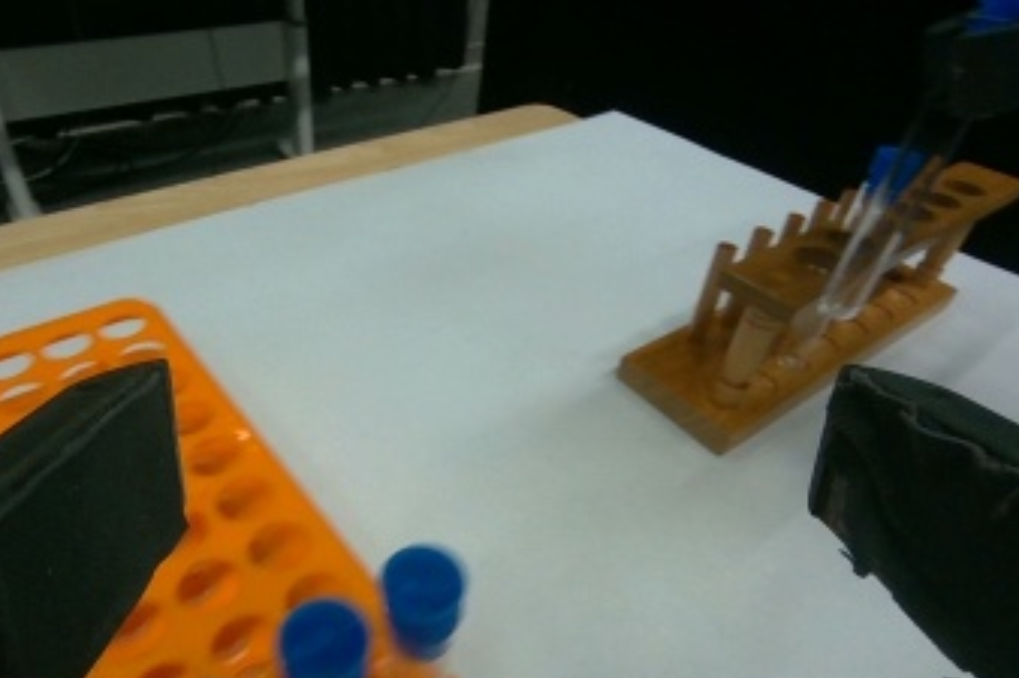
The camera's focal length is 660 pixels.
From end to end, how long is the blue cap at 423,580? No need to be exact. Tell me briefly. My estimate is 2 centimeters.
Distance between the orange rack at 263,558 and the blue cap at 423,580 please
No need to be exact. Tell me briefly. The distance is about 10 centimeters.
